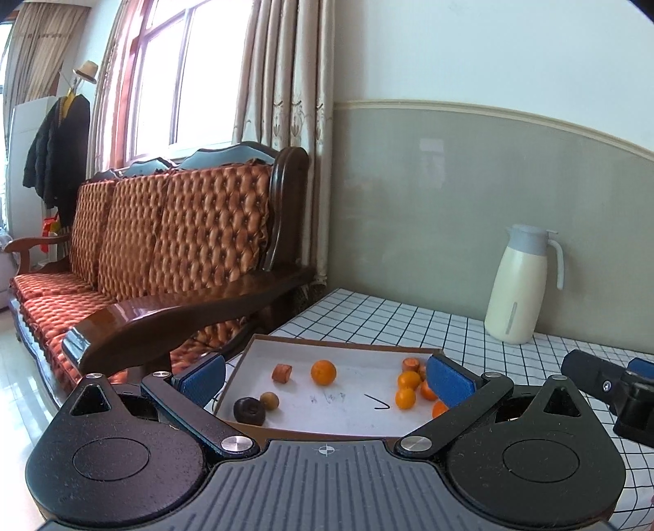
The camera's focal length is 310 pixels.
To sit at the horizontal centre of the frame, the cream thermos jug should move left.
With respect to the shallow cardboard tray at pixel (341, 410), the cream thermos jug is positioned to the right in the frame.
To reach the large orange at pixel (323, 371), the cream thermos jug would have to move horizontally in the image, toward the left.
Along the image's vertical axis, the cream thermos jug is displaced from the large orange at pixel (323, 371) in this direction: up.
